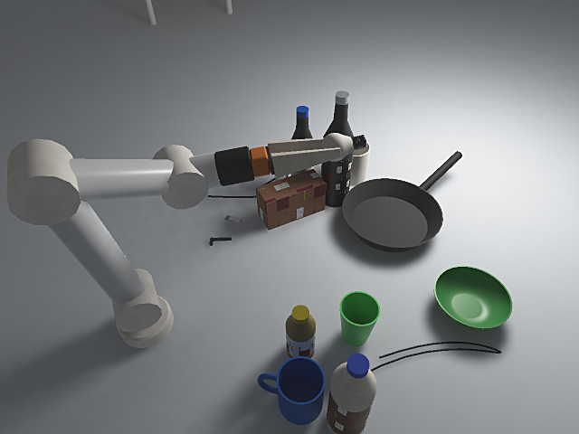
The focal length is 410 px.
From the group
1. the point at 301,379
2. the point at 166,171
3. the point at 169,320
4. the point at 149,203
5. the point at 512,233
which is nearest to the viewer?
the point at 166,171

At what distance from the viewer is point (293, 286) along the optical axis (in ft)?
2.949

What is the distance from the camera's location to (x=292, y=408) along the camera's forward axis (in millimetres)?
650

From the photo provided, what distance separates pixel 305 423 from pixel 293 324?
166 millimetres

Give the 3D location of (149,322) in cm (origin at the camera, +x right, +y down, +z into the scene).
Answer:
(-26.0, 19.6, 76.5)

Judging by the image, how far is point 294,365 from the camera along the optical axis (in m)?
0.703

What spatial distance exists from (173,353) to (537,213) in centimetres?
93.0

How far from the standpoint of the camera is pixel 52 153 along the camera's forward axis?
537 mm

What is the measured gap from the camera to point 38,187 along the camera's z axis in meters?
0.503

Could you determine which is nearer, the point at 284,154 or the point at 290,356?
the point at 284,154

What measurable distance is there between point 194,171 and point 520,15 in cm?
203.0

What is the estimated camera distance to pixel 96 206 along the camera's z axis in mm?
1089

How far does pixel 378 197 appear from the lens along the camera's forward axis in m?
1.089

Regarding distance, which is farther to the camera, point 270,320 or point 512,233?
point 512,233

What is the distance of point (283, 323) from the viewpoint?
0.835m

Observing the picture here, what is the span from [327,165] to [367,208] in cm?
16.6

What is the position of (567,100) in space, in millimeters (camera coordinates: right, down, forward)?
(965, -403, 1426)
